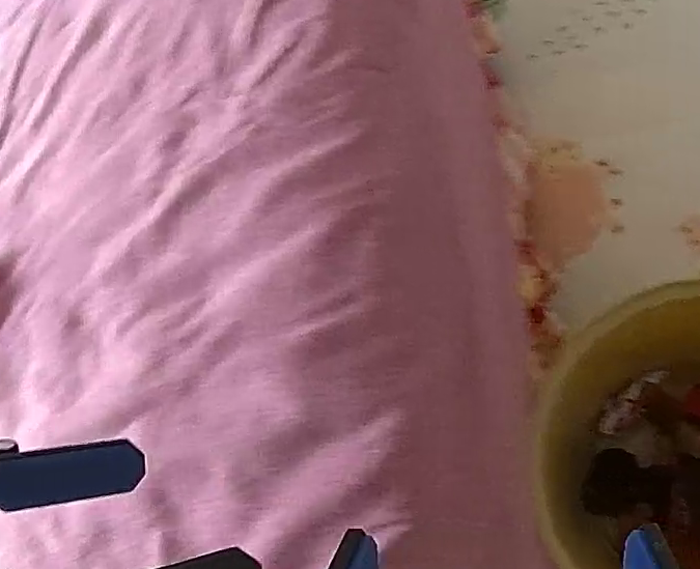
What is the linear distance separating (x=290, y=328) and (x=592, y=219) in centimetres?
59.1

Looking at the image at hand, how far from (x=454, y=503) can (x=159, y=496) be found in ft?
0.490

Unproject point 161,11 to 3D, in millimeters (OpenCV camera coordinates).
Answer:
(-158, -216, 460)

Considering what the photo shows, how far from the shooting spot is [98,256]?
38.7cm

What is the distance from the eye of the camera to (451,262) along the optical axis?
334mm

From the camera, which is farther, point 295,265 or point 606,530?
point 606,530

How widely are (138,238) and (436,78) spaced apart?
0.707 ft

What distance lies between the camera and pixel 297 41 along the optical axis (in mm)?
376

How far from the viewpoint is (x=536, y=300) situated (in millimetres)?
578

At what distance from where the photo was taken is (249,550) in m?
0.268

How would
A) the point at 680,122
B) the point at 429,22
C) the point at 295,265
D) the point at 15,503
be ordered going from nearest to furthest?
1. the point at 15,503
2. the point at 295,265
3. the point at 429,22
4. the point at 680,122

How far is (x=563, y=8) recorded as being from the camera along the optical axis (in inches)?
35.90

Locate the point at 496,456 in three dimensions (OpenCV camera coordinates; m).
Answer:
(0.073, 0.087, 0.309)

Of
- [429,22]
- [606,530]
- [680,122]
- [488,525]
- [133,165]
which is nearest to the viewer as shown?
[488,525]

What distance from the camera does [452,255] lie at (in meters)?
0.337

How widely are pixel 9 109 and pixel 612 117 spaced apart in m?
0.741

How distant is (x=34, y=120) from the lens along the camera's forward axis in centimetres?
50.8

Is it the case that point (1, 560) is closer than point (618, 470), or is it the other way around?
point (1, 560)

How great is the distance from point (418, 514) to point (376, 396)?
0.055 m

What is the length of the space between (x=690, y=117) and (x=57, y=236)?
2.507 feet

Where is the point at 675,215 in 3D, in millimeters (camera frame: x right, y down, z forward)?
(402, -98, 725)

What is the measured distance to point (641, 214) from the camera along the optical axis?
2.449 feet

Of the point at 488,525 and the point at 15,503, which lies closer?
the point at 15,503
